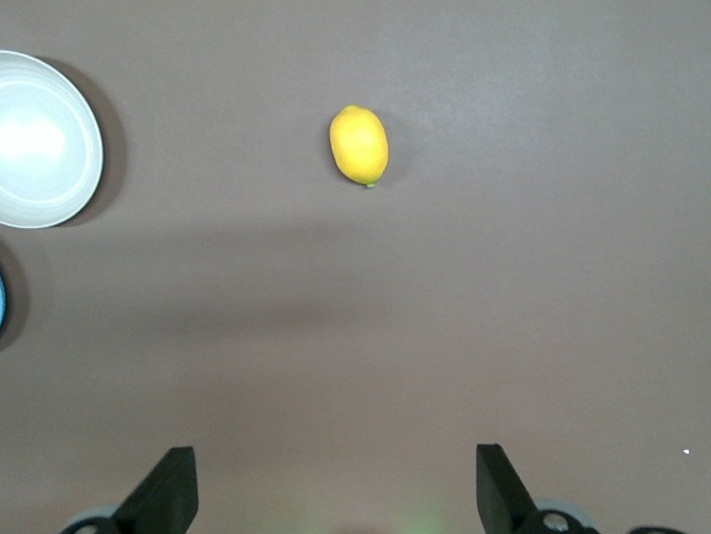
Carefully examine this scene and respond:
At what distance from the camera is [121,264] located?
2.040ft

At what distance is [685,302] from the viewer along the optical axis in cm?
60.5

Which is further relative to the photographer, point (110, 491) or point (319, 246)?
point (110, 491)

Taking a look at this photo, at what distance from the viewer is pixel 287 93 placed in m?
0.568

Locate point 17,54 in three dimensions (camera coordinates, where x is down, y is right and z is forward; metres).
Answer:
(-0.236, -0.376, 0.544)

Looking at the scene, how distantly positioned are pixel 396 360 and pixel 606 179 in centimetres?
35.0

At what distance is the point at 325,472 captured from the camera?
68.0 cm

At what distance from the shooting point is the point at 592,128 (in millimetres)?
562

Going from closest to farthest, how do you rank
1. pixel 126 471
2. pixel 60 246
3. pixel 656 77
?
1. pixel 656 77
2. pixel 60 246
3. pixel 126 471

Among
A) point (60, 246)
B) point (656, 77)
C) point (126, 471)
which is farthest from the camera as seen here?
point (126, 471)

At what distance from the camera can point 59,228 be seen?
614 mm

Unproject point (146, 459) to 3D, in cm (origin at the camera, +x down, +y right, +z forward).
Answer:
(27.8, -30.2, 68.5)

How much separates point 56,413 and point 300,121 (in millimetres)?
531

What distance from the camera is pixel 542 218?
0.588 metres

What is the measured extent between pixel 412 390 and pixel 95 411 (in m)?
0.445

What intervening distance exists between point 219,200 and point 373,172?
201 mm

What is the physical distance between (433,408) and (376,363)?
4.09 inches

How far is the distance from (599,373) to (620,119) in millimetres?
328

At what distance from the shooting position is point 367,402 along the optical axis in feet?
2.140

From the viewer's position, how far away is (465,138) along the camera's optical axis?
1.873 ft

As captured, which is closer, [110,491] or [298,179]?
[298,179]

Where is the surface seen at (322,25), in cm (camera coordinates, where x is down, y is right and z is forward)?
(-27.6, -3.8, 55.0)

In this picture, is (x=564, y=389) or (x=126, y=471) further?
(x=126, y=471)
